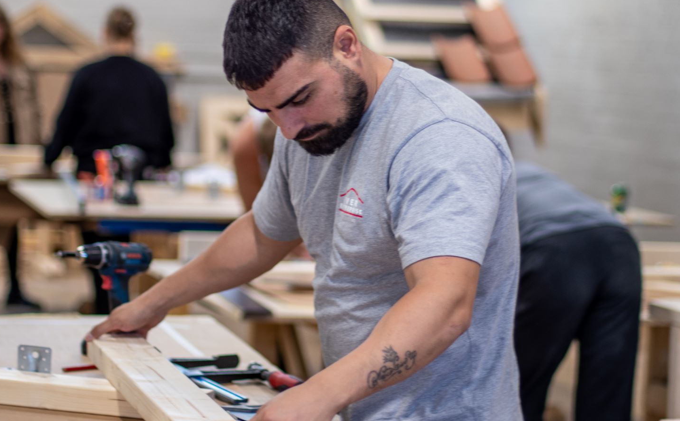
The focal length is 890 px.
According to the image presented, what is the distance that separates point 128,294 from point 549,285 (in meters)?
1.24

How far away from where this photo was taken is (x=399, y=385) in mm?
1540

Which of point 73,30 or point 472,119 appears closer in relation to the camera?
point 472,119

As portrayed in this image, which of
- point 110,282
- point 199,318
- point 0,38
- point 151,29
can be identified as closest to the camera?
point 110,282

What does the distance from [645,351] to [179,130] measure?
639 centimetres

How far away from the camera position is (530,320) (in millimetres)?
2686

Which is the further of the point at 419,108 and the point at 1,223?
the point at 1,223

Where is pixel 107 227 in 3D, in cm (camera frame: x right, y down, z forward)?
(-111, 8, 424)

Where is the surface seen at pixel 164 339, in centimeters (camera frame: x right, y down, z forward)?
(-45, 33, 228)

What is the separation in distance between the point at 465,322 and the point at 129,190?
3.33 meters

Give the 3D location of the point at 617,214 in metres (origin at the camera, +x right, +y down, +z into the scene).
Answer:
(1.38, 0.02, 4.43)

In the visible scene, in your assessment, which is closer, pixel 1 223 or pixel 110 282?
pixel 110 282

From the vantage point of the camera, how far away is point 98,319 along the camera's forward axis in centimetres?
240

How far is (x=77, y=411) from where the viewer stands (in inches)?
70.4

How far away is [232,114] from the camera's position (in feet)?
29.9

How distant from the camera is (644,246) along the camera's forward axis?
4370mm

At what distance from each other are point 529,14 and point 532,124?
117 inches

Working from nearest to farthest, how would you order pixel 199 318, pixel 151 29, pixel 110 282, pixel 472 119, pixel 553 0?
pixel 472 119
pixel 110 282
pixel 199 318
pixel 553 0
pixel 151 29

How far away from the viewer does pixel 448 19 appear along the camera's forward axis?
5.39 meters

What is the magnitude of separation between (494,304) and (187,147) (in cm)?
795

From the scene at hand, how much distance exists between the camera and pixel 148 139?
5041 millimetres

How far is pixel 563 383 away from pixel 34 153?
12.4ft

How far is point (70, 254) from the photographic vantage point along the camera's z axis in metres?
2.09
